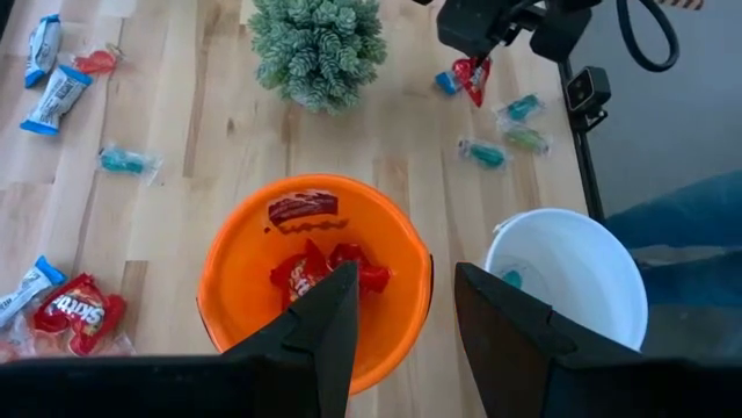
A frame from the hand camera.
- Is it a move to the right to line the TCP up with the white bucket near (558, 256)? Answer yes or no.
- yes
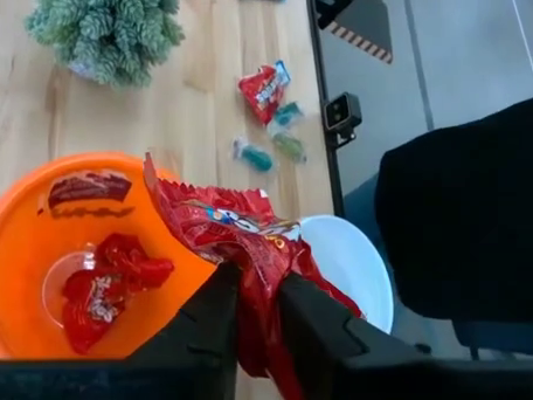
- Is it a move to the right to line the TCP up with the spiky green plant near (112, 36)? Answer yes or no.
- no
